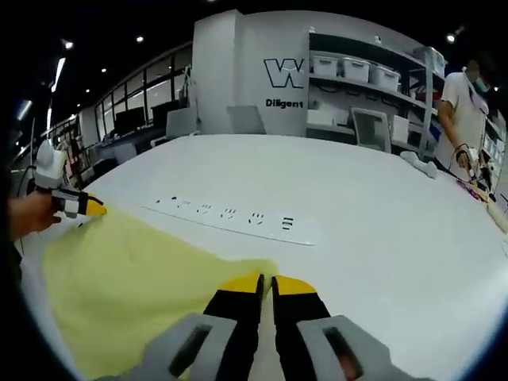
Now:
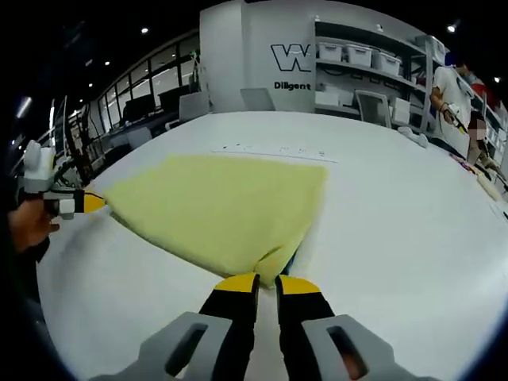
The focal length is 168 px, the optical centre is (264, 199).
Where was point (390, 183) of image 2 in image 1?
[394, 285]
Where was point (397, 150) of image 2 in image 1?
[405, 193]
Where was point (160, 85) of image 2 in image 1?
[157, 97]
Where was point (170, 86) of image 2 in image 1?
[163, 99]
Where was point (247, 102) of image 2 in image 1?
[233, 123]
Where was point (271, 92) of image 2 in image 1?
[261, 110]
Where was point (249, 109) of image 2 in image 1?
[236, 131]
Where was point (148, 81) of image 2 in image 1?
[143, 92]
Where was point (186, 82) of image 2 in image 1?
[177, 96]
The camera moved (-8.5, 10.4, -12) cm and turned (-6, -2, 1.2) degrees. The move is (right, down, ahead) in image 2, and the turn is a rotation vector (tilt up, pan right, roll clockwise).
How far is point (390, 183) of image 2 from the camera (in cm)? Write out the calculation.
Same point in image 1: (394, 285)
Lens distortion: too large to triangulate
Estimated depth ≈ 24.3 cm
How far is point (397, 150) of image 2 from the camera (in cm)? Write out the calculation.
Same point in image 1: (405, 193)
Lens distortion: too large to triangulate
Estimated depth ≈ 39.1 cm
